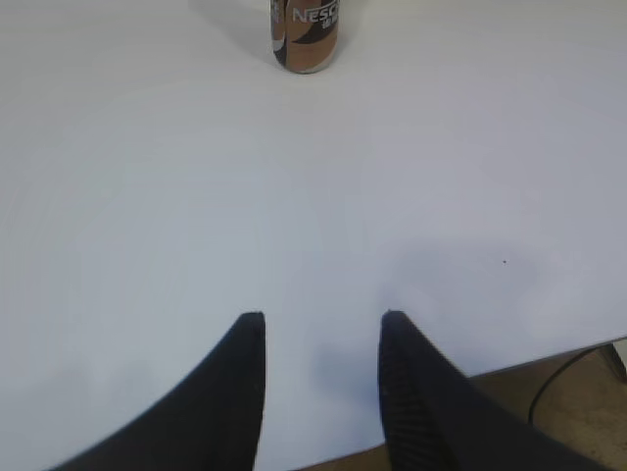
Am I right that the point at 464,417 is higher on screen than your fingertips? no
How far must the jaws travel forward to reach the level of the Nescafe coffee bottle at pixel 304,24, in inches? 13.1 inches
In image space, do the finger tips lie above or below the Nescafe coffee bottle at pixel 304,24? below
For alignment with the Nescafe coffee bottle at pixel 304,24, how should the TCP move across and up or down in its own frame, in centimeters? 1.2 centimeters to the left and 8.0 centimeters up
